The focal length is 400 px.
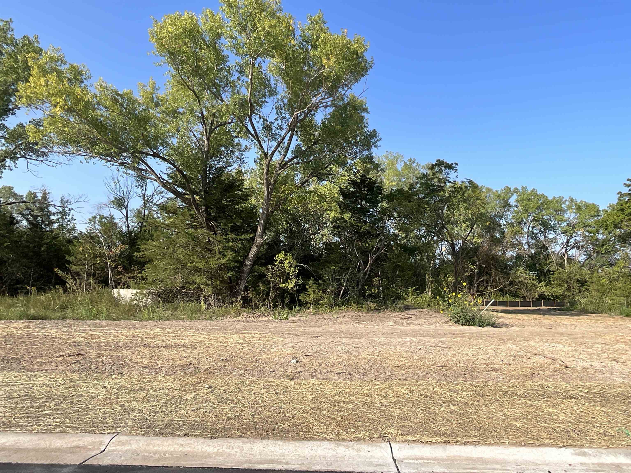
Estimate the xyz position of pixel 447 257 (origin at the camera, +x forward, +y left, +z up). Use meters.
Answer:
(16.97, -5.60, -0.87)

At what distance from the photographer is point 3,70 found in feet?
58.1

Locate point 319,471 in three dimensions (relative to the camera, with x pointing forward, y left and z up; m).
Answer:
(3.19, -0.03, -1.88)

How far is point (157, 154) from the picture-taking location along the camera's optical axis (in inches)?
538

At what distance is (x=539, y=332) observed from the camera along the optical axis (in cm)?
891

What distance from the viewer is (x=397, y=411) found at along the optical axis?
13.7 ft

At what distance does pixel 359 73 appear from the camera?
44.5ft

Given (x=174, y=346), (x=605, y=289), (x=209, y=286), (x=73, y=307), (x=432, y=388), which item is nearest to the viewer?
(x=432, y=388)

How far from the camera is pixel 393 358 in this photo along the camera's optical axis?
240 inches

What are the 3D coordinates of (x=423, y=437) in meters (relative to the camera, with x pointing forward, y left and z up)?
(3.63, -0.98, -1.82)

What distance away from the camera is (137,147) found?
42.8 feet

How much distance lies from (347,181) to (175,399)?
41.1 feet

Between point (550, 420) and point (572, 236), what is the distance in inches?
1516

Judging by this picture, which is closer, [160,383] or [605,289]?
[160,383]

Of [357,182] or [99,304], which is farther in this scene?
[357,182]

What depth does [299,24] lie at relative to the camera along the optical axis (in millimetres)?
13062

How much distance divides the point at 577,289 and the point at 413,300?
1341cm

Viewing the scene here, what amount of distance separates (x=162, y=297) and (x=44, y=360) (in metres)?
8.16

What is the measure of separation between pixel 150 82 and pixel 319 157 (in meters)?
7.99

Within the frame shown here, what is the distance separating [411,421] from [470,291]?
1306 centimetres

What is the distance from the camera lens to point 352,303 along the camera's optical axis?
14383 mm

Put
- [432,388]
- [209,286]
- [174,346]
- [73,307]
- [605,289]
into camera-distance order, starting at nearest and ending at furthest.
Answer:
[432,388], [174,346], [73,307], [209,286], [605,289]
